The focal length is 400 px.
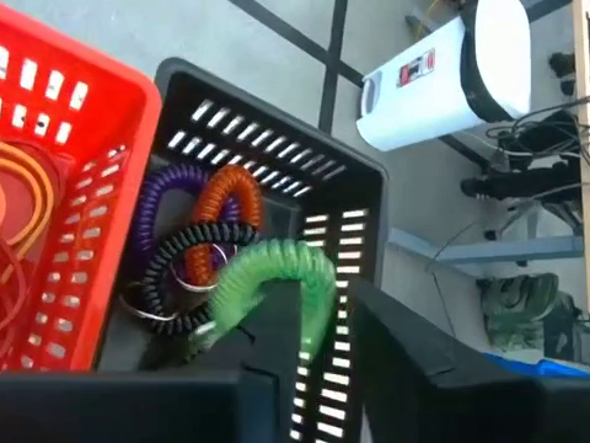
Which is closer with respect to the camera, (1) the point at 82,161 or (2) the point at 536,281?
(1) the point at 82,161

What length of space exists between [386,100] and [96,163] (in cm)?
157.4

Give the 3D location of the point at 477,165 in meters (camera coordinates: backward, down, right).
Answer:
(-2.163, -0.305, 0.995)

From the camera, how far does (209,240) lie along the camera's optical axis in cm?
15.5

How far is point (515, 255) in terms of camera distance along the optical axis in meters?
1.569

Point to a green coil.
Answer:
[275,260]

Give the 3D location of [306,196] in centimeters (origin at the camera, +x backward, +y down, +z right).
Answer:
(-20.7, -1.3, 0.6)

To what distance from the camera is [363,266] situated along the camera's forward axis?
0.587ft

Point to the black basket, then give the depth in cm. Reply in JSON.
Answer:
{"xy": [358, 196], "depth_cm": 19.0}

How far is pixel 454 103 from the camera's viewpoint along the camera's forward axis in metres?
1.336

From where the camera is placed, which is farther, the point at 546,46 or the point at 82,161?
the point at 546,46

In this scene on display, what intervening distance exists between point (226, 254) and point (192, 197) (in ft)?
0.102

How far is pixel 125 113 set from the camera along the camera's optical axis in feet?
0.417

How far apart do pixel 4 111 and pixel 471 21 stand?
1444 millimetres

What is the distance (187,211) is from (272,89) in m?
1.346

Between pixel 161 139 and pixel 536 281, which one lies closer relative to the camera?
pixel 161 139

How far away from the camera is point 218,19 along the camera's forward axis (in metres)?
1.346

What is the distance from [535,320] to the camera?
171.9 centimetres

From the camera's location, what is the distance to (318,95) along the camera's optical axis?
1.579 meters
